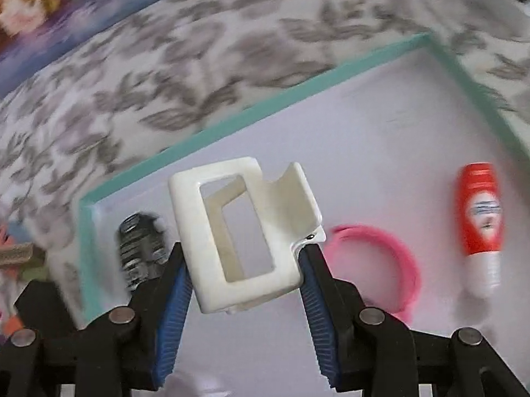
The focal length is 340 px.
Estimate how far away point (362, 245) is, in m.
0.186
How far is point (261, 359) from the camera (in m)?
0.176
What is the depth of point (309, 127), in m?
0.233
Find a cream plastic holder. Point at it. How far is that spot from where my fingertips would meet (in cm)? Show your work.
Where the fingertips would meet: at (244, 256), depth: about 12.9 cm
Cream plastic holder: at (286, 208), depth: about 11.3 cm
Ahead = object depth - fingertip depth = 11.3 - 12.9 = -1.6 cm
Right of the fingertips: about 1.4 cm
Down from the fingertips: about -2.1 cm
Distance = sqrt(ahead^2 + right^2 + down^2) = sqrt((-1.6)^2 + 1.4^2 + (-2.1)^2) = 3.0 cm
